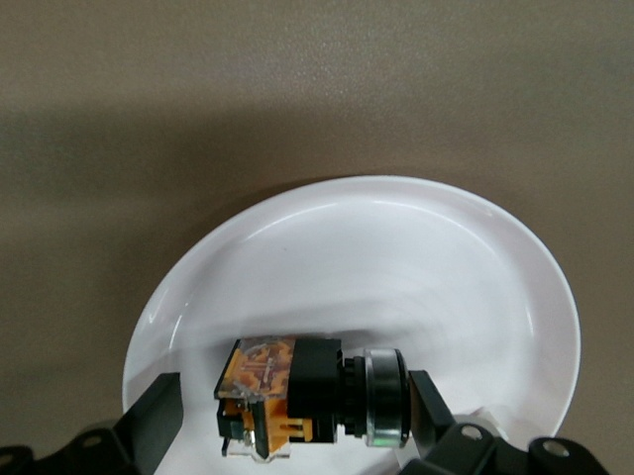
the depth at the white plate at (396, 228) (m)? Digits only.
0.146

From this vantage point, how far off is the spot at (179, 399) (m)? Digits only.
0.149

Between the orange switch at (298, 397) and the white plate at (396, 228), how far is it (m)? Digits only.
0.070

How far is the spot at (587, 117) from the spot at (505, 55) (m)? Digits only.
0.043

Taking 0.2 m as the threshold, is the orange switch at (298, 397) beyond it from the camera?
No.

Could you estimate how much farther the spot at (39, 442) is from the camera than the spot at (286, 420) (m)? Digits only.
0.036

